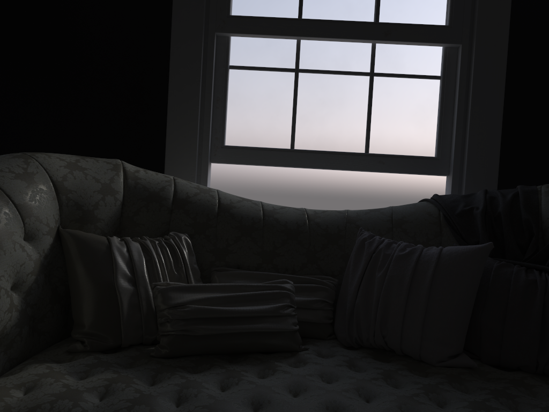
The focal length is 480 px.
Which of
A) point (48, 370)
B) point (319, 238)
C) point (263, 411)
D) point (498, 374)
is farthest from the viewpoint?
point (319, 238)

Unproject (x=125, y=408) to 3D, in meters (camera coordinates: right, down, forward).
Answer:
(-0.38, 0.50, 1.23)

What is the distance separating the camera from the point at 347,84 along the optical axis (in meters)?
2.72

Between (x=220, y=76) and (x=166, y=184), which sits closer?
(x=166, y=184)

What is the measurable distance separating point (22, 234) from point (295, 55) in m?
1.77

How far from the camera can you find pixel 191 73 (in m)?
2.63

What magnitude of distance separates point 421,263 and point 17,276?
4.61ft

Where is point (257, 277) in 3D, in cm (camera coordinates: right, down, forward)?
(-7, 26, 197)

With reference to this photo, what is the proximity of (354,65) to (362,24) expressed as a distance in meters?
0.22

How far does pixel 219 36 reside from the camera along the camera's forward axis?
8.87 feet

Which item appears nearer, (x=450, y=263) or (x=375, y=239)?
(x=450, y=263)

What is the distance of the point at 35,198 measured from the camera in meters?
1.70

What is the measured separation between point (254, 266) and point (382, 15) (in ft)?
5.28

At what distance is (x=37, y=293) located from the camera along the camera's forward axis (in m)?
1.64

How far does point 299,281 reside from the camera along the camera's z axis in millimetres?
1973

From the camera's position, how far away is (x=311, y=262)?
81.9 inches

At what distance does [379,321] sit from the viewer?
1.73 metres

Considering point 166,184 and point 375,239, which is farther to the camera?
point 166,184

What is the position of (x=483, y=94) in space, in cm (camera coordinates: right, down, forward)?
(114, -66, 259)

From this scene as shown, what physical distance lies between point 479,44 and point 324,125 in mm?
933

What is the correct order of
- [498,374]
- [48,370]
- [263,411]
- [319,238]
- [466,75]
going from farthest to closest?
[466,75] > [319,238] > [498,374] > [48,370] > [263,411]

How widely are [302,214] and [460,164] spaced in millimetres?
1047

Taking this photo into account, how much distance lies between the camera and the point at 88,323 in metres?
1.62
